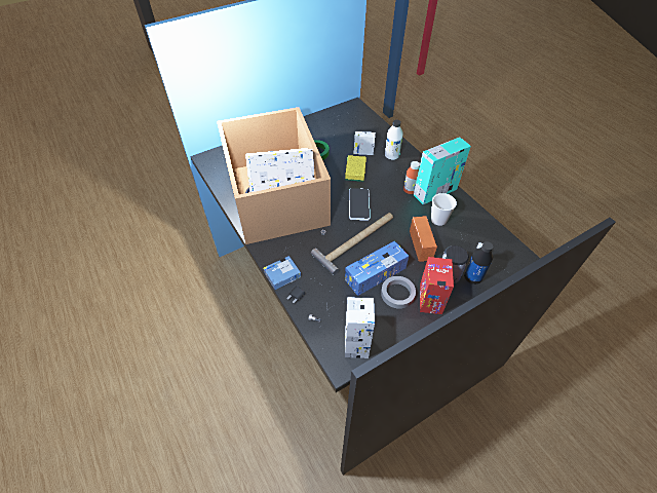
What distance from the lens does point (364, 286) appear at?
1336 millimetres

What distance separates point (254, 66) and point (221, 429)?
1.424 m

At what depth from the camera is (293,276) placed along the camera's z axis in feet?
4.500

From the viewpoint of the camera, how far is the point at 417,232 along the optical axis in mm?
1426

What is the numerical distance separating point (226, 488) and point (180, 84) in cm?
147.7

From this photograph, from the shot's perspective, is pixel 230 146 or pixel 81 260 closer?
pixel 230 146

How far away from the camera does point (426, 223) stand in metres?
1.445

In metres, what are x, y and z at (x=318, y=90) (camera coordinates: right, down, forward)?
(-0.042, -0.670, 1.882)

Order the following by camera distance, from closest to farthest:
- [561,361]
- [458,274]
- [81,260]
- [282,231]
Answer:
[458,274] < [282,231] < [561,361] < [81,260]

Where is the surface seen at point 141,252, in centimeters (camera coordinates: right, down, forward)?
(-98.9, 3.0, 230.5)

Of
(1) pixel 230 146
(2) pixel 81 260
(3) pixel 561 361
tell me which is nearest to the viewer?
(1) pixel 230 146

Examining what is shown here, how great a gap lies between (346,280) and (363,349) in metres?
0.265

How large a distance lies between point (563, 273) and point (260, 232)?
0.937 metres

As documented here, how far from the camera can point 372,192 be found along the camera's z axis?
5.376 feet

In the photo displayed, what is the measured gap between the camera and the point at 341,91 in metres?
1.953

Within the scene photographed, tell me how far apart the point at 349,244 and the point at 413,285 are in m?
0.250

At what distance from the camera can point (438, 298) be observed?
49.23 inches

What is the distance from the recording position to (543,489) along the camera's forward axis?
5.323ft

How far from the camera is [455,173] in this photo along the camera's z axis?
61.38 inches

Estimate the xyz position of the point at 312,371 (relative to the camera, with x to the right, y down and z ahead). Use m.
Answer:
(-0.069, 0.544, 1.902)

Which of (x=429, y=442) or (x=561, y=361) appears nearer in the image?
(x=429, y=442)

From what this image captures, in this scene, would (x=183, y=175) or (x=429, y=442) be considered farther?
(x=183, y=175)

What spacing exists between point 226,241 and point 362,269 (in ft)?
3.606
